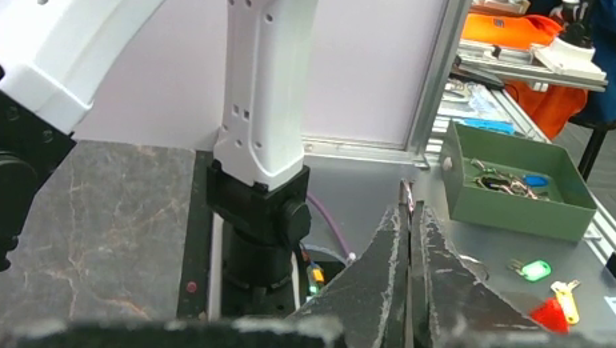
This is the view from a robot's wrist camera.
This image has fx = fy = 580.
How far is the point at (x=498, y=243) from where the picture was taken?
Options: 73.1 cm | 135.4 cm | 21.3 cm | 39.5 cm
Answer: 73.1 cm
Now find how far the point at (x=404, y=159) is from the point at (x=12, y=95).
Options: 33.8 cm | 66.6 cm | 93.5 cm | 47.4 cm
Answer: 66.6 cm
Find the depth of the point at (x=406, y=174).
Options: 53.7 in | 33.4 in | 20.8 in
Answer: 33.4 in
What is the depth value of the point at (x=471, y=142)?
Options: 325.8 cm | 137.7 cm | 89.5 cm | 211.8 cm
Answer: 89.5 cm
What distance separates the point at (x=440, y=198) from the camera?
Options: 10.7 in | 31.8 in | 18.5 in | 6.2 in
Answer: 31.8 in
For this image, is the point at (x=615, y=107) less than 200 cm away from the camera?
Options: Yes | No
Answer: Yes
